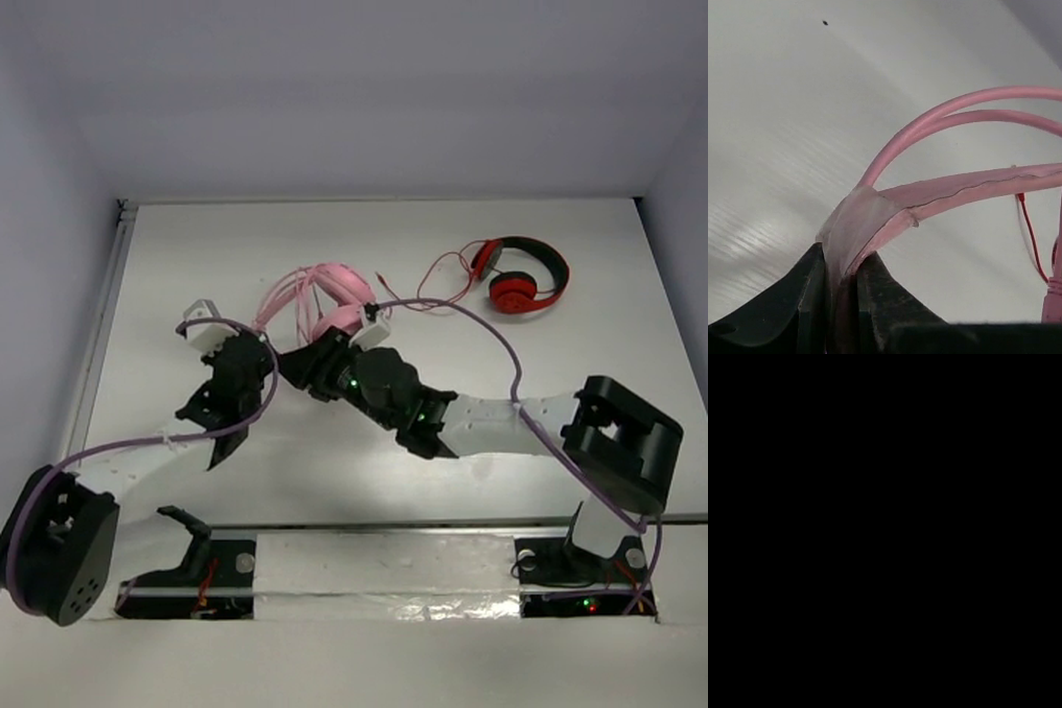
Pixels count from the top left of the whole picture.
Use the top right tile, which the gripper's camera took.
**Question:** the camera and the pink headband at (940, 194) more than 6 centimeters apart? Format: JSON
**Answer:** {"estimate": true}

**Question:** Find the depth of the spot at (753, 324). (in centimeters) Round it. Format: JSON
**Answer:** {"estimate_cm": 7}

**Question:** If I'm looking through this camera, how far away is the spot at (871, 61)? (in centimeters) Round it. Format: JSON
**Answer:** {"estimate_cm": 34}

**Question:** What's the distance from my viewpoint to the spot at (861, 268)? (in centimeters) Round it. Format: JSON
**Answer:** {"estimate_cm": 11}

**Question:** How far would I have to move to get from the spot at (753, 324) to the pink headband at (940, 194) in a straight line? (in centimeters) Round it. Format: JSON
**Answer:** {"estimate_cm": 7}

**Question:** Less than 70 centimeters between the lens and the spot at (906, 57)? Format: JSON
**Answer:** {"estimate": true}

